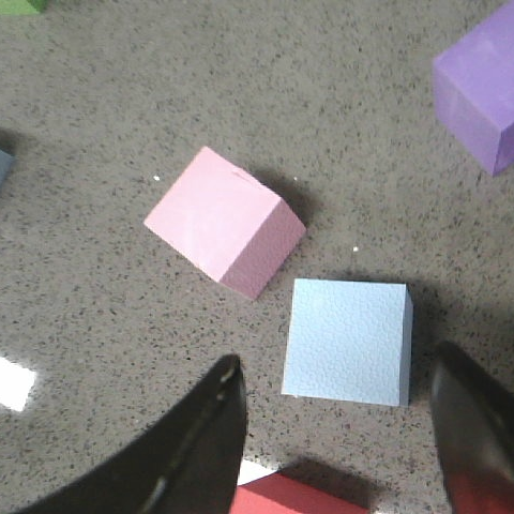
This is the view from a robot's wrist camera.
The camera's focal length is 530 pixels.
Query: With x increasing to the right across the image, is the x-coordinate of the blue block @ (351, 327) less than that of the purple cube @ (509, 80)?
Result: yes
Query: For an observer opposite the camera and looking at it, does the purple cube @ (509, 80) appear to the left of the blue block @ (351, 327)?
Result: yes
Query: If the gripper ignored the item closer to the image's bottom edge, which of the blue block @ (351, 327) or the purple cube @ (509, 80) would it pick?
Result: the purple cube
